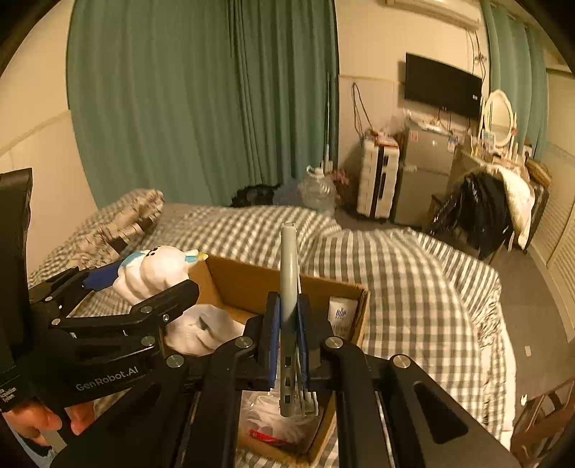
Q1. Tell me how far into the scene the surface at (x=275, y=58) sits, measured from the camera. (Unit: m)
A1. 1.486m.

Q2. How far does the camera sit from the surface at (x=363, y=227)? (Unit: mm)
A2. 1630mm.

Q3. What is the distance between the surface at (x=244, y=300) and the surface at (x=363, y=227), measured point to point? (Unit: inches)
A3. 58.4in.

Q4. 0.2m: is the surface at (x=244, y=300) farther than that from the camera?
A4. Yes.

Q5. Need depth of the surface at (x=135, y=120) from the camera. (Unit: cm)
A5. 83.2cm.

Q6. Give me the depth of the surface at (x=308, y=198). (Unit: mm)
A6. 1482mm.

